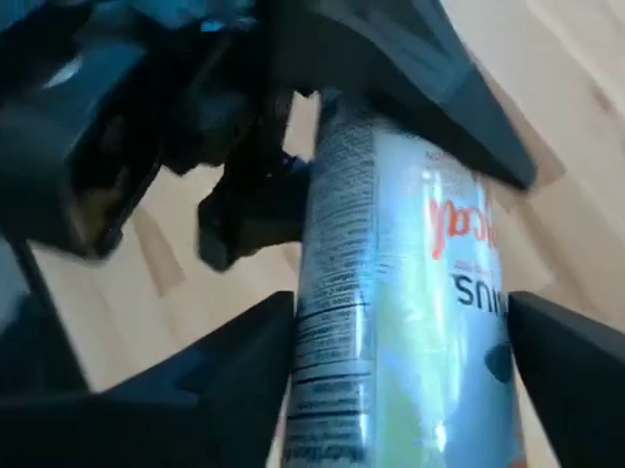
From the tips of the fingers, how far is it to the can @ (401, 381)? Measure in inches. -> Distance is 1.1 in.
